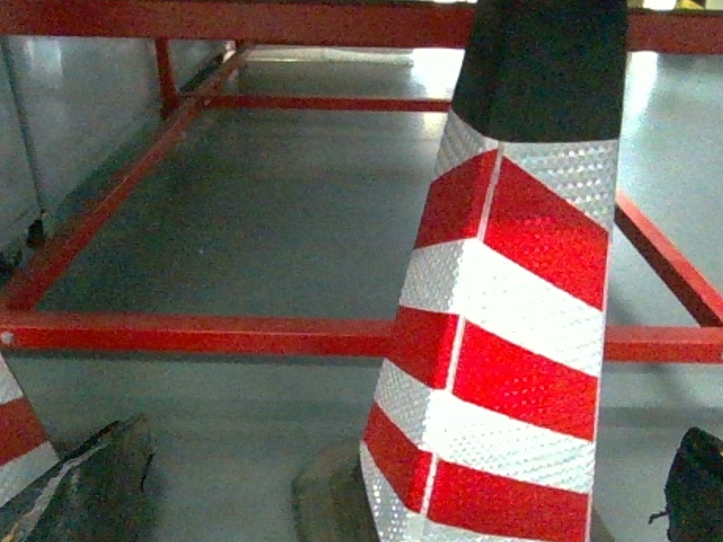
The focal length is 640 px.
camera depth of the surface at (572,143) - 18 inches
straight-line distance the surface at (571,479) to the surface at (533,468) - 2 inches
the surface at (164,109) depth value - 82 inches
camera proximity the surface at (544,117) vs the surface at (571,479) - the surface at (544,117)
